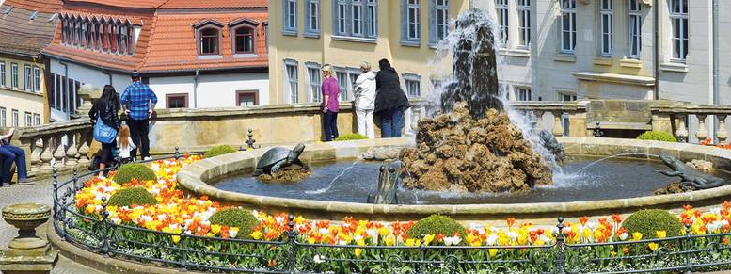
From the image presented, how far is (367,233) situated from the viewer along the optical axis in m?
19.4

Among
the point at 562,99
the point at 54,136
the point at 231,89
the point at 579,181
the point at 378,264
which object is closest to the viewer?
the point at 378,264

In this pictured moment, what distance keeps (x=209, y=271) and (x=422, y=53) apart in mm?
37280

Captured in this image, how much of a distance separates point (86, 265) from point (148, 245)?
0.90m

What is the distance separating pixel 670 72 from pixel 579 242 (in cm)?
2808

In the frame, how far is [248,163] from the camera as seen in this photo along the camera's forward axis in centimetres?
2647

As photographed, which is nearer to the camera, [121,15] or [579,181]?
[579,181]

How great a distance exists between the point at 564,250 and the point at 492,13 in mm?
36179

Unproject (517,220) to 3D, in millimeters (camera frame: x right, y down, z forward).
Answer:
(1635, 898, 19785)

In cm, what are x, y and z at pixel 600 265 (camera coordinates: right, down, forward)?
(237, 130, 1860)

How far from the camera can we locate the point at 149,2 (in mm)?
76278

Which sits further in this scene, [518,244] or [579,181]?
[579,181]

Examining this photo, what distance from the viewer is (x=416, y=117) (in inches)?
1415

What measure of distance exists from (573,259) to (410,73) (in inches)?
1520

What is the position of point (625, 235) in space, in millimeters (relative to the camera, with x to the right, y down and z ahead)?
(2677, 1018, 19024)

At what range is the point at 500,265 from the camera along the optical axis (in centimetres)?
1846

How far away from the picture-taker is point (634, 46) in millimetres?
47903

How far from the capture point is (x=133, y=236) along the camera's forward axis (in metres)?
20.4

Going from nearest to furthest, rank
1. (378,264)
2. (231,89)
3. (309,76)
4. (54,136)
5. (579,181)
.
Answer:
(378,264)
(579,181)
(54,136)
(309,76)
(231,89)

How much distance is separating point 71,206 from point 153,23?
170ft

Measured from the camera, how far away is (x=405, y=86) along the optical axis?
57.5 m

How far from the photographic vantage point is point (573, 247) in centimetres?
1849

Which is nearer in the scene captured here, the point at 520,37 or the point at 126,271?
the point at 126,271
